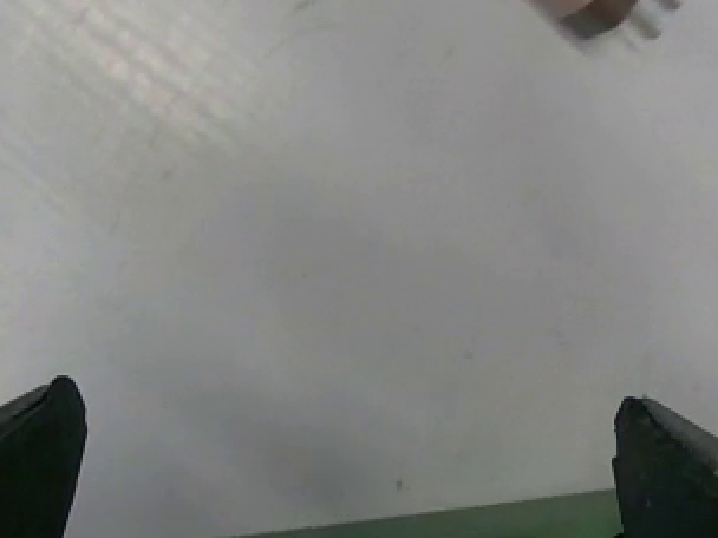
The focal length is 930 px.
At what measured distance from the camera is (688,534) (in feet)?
0.360

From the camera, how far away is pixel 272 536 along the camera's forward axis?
30.2cm

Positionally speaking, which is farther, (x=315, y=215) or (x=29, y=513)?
(x=315, y=215)

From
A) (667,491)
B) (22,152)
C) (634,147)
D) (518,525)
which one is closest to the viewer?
(667,491)

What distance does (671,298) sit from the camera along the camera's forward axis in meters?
0.340

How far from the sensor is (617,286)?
13.15 inches

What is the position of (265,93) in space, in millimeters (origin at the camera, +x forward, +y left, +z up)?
(299, 30, 56)

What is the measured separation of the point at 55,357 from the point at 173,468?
5.1cm

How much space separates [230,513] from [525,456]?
0.106 metres

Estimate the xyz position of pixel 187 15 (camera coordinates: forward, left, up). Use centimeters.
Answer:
(29.2, 5.3, 7.9)

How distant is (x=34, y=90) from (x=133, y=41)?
3.3 cm

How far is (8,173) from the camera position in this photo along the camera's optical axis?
0.281 meters

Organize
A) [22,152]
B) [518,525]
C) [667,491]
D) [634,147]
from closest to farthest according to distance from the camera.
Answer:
[667,491] < [22,152] < [518,525] < [634,147]

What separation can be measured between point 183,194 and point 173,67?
0.040 m

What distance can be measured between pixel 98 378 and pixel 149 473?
0.035m

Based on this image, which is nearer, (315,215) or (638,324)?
(315,215)

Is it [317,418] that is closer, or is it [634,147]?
[317,418]

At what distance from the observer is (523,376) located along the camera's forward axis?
32.7cm

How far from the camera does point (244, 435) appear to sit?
0.304m

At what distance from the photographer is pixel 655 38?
33.2cm

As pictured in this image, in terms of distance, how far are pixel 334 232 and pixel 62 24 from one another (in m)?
0.105

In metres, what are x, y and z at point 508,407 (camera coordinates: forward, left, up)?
(0.326, -0.053, -0.049)

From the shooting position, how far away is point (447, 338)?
0.319 metres
